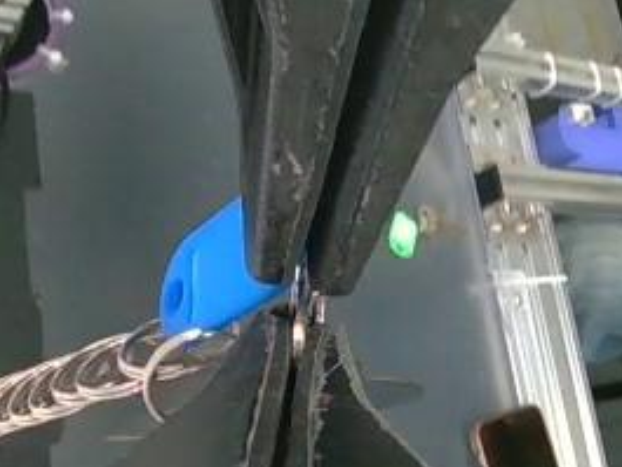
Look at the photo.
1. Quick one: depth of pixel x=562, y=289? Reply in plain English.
Along the camera's viewing axis, pixel x=562, y=289 is 79.2 cm out.
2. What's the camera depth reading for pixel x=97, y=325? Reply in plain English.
Pixel x=97, y=325 has a depth from the camera of 55.0 cm.
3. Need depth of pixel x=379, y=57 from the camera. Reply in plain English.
The distance between the camera and pixel x=379, y=57 comes out to 11.5 cm.
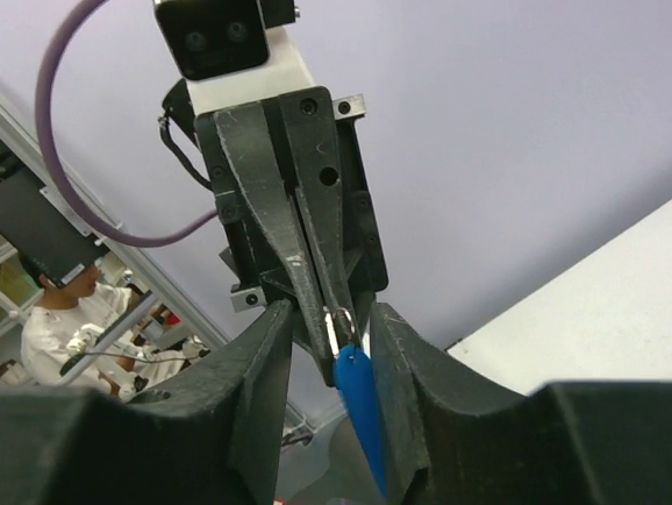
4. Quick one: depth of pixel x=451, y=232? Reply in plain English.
Along the camera's viewing axis, pixel x=451, y=232 is 82.7 cm out.
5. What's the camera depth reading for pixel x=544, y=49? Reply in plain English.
Pixel x=544, y=49 has a depth from the camera of 73.4 cm.
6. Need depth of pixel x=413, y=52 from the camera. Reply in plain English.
The distance between the camera and pixel x=413, y=52 comes out to 70.9 cm.
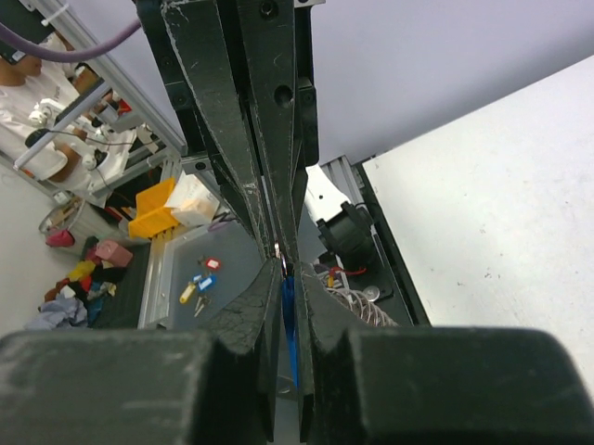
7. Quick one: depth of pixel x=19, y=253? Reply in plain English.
Along the camera's viewing axis, pixel x=19, y=253 is 229.8 cm out.
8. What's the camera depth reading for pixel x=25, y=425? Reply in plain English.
Pixel x=25, y=425 has a depth from the camera of 2.8 cm.
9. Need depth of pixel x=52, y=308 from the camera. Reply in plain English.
The distance between the camera and pixel x=52, y=308 comes out to 218.6 cm.
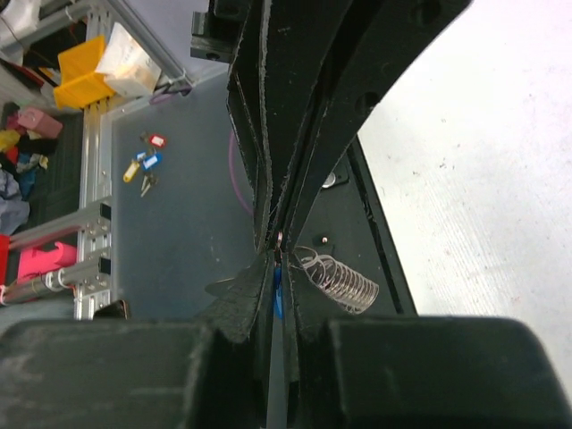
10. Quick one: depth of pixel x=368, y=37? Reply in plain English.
Along the camera's viewing axis, pixel x=368, y=37 is 9.3 cm out.
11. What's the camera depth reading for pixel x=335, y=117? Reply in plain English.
Pixel x=335, y=117 has a depth from the camera of 11.6 cm.
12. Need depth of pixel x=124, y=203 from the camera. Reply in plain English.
The distance between the camera and pixel x=124, y=203 comes out to 74.3 cm.
